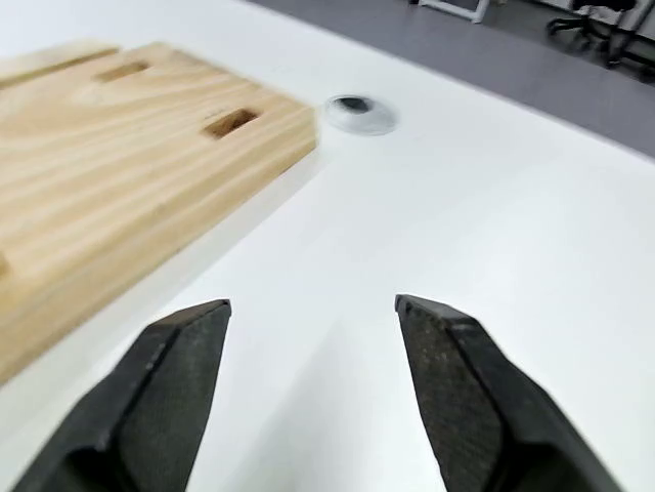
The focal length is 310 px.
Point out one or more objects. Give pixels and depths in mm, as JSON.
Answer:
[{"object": "board", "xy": [124, 194], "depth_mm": 165}]

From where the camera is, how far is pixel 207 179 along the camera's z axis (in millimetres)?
181

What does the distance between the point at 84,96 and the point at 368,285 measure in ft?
0.776

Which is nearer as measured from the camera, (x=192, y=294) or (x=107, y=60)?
(x=192, y=294)

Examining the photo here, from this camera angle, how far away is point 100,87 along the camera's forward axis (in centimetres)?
22.6

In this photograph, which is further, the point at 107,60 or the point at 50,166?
the point at 107,60

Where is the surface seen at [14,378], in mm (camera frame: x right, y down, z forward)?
(-140, 51, 138)

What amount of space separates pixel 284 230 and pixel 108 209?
0.093m

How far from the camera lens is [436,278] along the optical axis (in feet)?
0.613

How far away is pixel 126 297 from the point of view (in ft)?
0.534

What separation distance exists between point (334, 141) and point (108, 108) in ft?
0.531

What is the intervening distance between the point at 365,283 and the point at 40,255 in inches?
6.26

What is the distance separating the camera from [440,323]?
0.072m

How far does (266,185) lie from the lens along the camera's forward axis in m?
0.222

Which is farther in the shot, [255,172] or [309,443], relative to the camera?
[255,172]

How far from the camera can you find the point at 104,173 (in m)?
0.173

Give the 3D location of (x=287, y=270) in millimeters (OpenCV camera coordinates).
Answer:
(-22, 3, 181)

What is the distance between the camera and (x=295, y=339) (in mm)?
157
